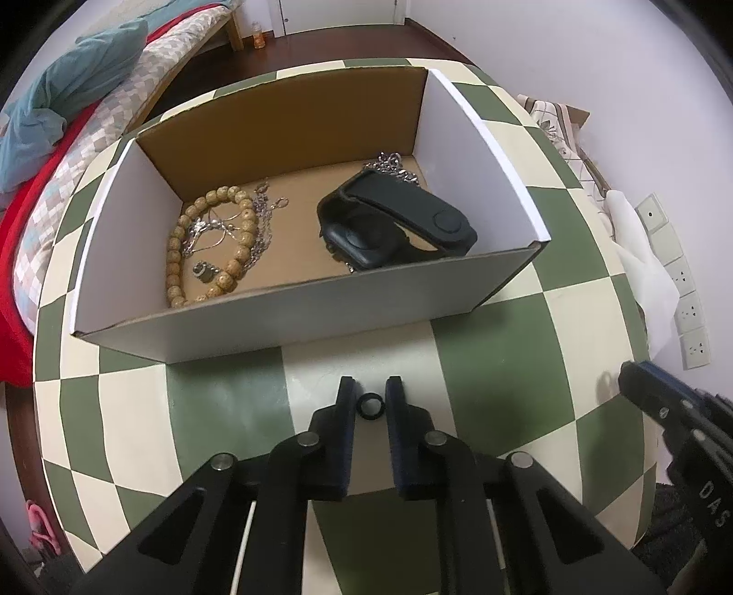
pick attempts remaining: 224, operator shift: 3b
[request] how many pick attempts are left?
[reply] 224 pick attempts
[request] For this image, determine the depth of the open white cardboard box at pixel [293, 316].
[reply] Depth: 95 millimeters.
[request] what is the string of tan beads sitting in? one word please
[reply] box
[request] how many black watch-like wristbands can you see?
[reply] there's one black watch-like wristband.
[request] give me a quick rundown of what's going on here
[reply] a black gripper has its two fingertips on either side of a small dark ring above a green and cream checked surface. behind it is an open white box with some jewellery and a black wristband inside. there's a bed on the left and a pale wall with outlets on the right.
